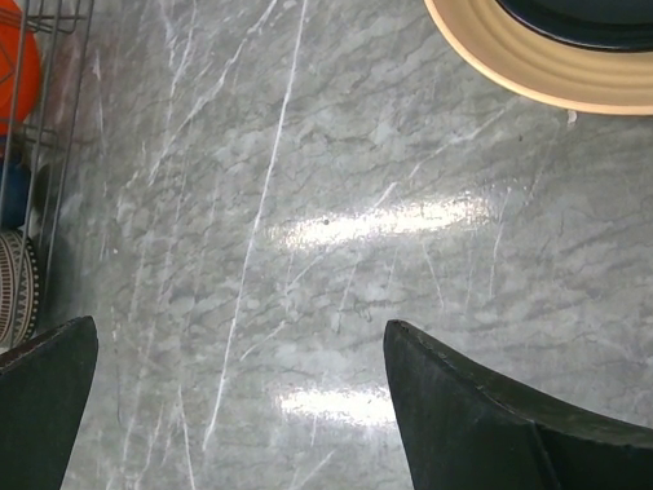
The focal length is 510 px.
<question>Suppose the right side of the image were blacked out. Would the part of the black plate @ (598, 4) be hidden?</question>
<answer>yes</answer>
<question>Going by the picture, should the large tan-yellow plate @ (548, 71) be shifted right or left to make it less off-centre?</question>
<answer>left</answer>
